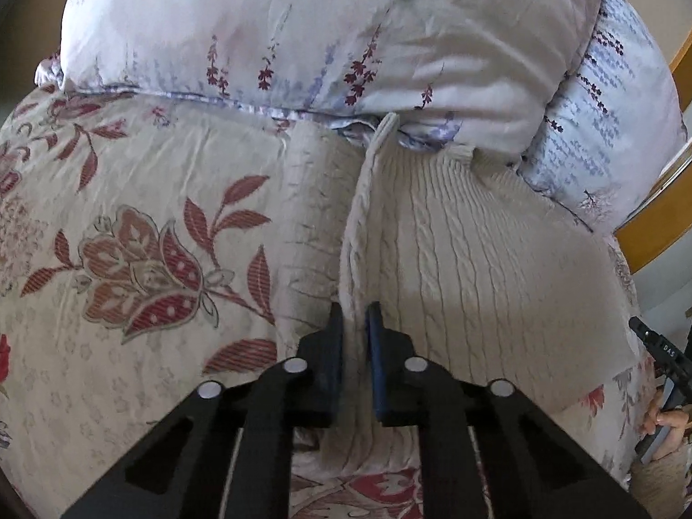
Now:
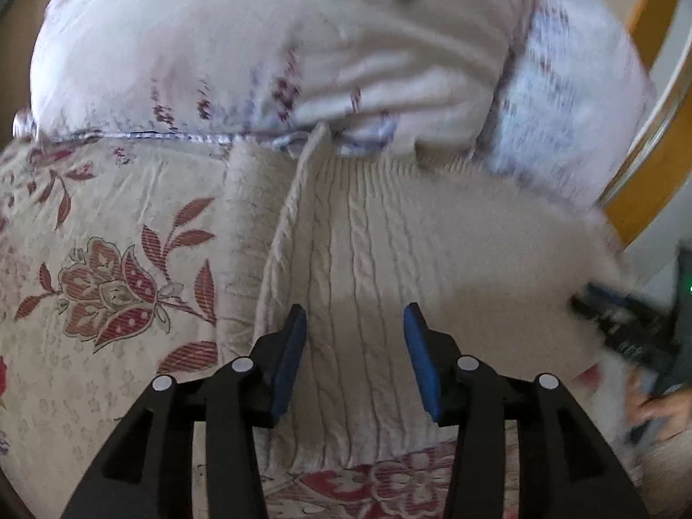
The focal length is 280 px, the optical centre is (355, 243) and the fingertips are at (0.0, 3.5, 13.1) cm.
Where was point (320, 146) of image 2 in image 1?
[388, 137]
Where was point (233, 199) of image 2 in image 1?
[299, 184]
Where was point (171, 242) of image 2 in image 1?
[220, 221]
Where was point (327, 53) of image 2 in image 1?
[408, 45]
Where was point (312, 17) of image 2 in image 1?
[401, 5]
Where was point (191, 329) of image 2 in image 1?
[243, 324]
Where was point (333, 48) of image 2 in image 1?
[415, 42]
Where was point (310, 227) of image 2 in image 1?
[380, 218]
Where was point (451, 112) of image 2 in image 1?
[510, 125]
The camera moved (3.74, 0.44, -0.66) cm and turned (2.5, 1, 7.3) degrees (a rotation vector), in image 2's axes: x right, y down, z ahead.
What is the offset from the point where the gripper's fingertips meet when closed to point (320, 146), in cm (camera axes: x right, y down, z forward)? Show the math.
Match in image 1: (388, 137)
Lens distortion: small
Without the rotation = (388, 137) rotated by (-2.5, -1, -7.3) degrees = (370, 148)
Parallax in x = 370 − 320 = 50 px
Pixels from centre = 370 − 355 = 15 px
Depth = (focal length × move right − pixels from centre × move ahead) / parallax = (280 × 3.74 − 15 × (-0.66)) / 50 = (1047.2 − (-9.9)) / 50 = 1057.1 / 50 = 21.1 cm
Right of the camera ≈ -2.7 cm
Down from the camera ≈ -7.7 cm
From the fingertips = (right, down, depth) − fingertips = (-2.7, -7.7, 21.1) − (0.0, 3.5, 13.1) = (-2.7, -11.2, 8.0) cm
Between the fingers? no
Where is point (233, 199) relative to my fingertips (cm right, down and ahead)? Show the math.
Match in image 1: (299, 184)
Lens distortion: too large to triangulate
Depth by eye ≈ 16.6 cm
Right of the camera ≈ -7.8 cm
Down from the camera ≈ -2.8 cm
From the fingertips = (right, down, depth) − fingertips = (-7.8, -2.8, 16.6) − (0.0, 3.5, 13.1) = (-7.8, -6.3, 3.5) cm
Between the fingers? no
